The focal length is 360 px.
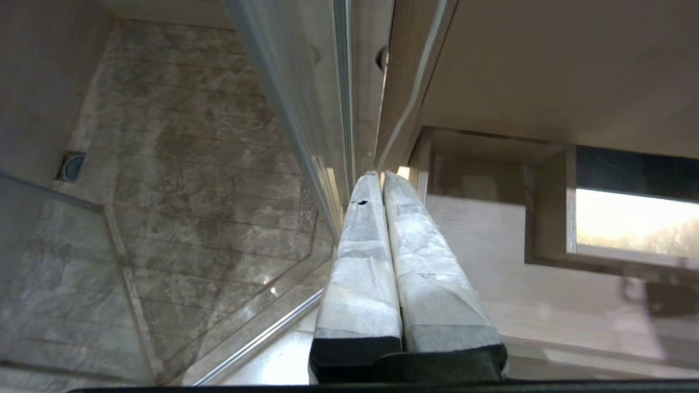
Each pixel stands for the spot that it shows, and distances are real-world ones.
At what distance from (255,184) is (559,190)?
0.711m

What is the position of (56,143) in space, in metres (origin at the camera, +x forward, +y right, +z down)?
(0.981, -0.797, -0.170)

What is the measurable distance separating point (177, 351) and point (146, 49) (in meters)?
0.873

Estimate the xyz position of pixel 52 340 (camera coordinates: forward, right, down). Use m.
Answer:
(0.859, -0.704, 0.323)

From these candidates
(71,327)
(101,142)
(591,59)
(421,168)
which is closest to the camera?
(591,59)

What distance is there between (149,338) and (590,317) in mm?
983

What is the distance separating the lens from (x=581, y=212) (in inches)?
29.57

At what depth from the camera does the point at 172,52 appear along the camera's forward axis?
1059 mm

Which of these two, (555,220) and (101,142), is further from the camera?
(101,142)

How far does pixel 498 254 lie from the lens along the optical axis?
70.7cm

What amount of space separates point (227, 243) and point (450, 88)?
0.689 metres

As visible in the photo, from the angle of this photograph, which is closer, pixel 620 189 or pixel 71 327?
pixel 620 189

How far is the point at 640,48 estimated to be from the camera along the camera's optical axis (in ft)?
1.171

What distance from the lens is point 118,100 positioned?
1034 millimetres

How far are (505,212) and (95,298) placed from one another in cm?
99.7

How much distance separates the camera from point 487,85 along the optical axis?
453 mm

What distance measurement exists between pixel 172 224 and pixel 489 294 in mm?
785

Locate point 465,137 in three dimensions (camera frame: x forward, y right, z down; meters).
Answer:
(0.660, 0.220, -0.125)

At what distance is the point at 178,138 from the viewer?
998 mm

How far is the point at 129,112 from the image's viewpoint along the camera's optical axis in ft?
3.356

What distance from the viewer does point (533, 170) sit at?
2.391 feet

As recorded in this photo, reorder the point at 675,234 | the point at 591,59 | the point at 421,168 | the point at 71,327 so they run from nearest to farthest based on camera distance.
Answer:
the point at 591,59, the point at 421,168, the point at 675,234, the point at 71,327
